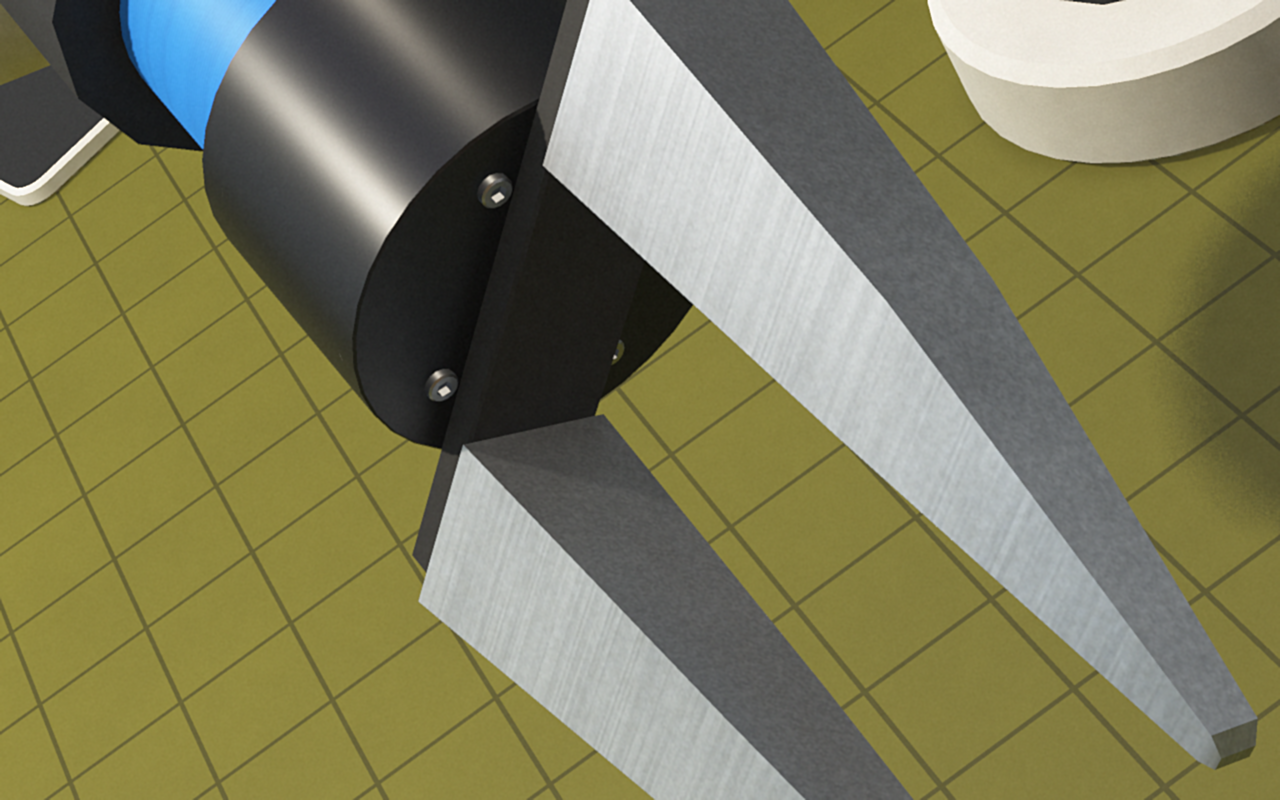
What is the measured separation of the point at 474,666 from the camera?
2.220 ft

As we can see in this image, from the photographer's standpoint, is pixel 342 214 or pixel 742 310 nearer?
pixel 742 310

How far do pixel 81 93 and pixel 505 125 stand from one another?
0.331 ft

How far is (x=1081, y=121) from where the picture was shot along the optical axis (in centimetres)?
68.4

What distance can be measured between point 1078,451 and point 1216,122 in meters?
0.379

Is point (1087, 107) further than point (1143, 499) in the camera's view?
Yes

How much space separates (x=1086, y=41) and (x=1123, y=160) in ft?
0.108

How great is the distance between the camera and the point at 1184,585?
0.593m

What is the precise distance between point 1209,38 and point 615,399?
0.598 ft

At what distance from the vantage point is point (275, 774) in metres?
0.683

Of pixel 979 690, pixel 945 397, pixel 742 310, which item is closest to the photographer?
pixel 945 397

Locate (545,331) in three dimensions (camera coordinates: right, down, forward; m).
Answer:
(-0.014, -0.010, 0.384)

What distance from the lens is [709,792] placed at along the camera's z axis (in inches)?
14.29

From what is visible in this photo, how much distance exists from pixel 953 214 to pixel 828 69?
37.0cm

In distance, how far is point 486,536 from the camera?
0.390 metres

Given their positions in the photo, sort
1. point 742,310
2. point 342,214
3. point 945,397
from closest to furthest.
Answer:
point 945,397
point 742,310
point 342,214

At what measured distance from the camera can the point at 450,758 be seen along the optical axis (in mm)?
658

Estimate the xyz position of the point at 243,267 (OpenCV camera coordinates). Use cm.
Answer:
(-12.5, -4.2, 84.7)

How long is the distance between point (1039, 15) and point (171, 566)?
28.5cm

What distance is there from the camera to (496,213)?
371mm

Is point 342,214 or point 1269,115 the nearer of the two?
point 342,214

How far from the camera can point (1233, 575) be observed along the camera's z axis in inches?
23.17

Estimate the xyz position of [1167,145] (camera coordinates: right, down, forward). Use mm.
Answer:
(134, -65, 681)
